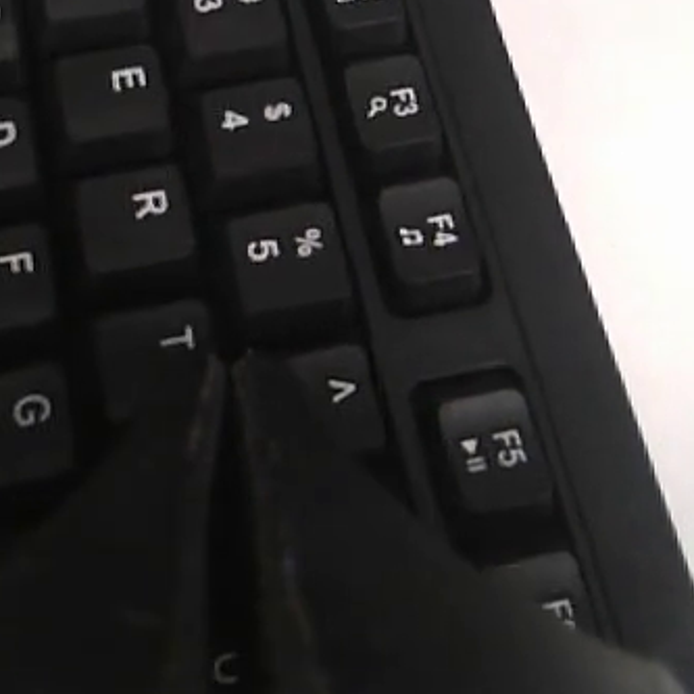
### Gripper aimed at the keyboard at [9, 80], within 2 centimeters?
No

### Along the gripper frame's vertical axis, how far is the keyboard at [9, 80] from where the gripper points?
Up: 3.8 centimeters

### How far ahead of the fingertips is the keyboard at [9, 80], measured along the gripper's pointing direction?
Approximately 4.1 centimeters

